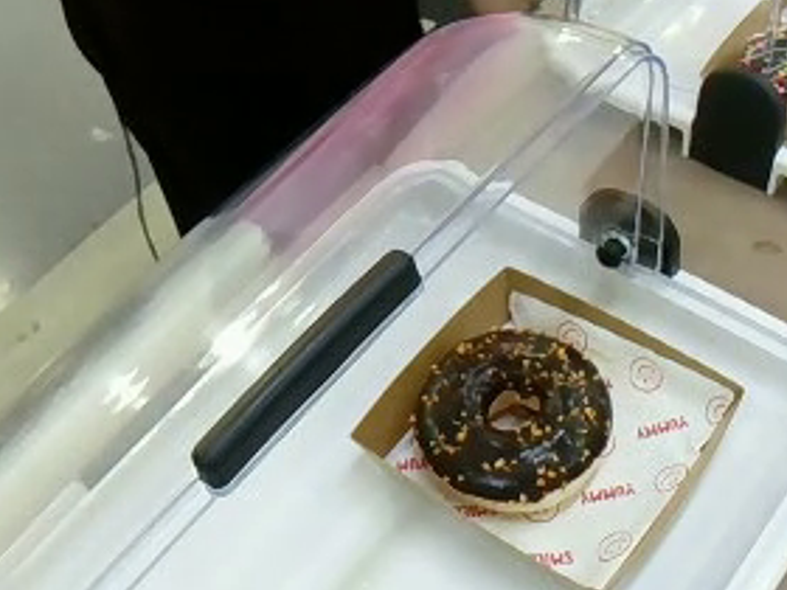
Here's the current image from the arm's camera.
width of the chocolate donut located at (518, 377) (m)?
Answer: approximately 0.089 m
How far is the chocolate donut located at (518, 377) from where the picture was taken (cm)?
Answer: approximately 48.9 cm
